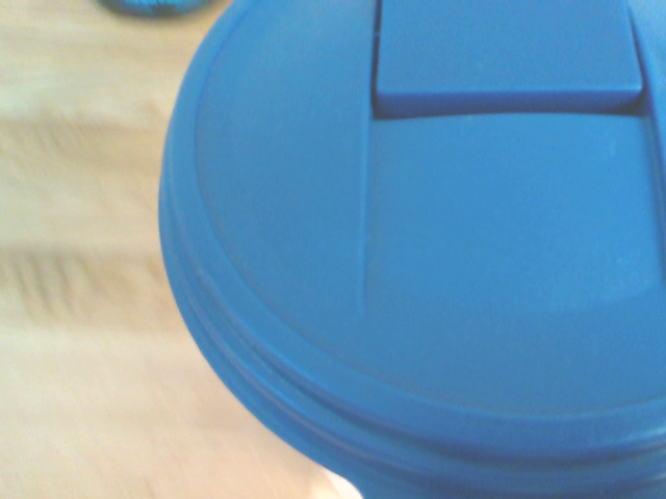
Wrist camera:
the spot at (35, 21) camera distance	473mm
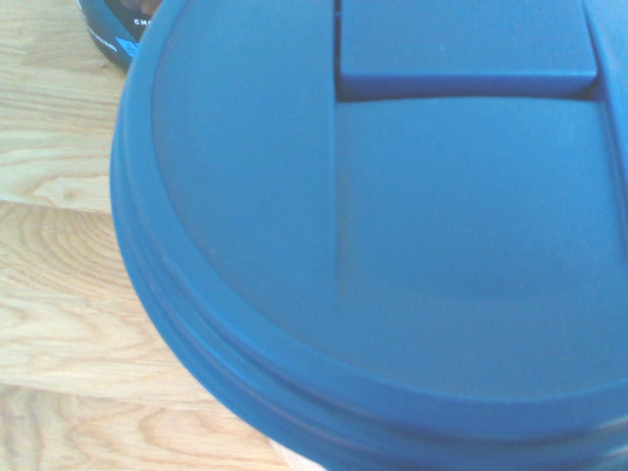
the spot at (34, 262) camera distance	316mm
